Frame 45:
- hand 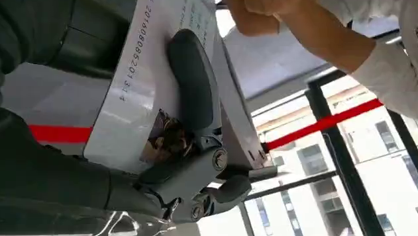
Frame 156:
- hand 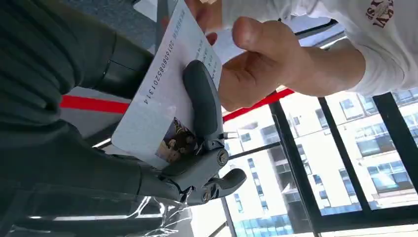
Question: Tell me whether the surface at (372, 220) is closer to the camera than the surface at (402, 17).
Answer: no

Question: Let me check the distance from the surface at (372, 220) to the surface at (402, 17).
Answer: 113.9 inches

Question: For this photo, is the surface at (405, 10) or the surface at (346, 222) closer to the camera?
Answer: the surface at (405, 10)

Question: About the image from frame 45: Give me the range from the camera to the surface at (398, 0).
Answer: 29.1 inches

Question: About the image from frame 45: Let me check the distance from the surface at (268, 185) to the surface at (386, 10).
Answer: 117.4 inches

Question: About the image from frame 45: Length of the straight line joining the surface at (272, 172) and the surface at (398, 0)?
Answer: 28.7 inches

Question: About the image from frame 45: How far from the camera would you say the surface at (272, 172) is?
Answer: 46.6 inches

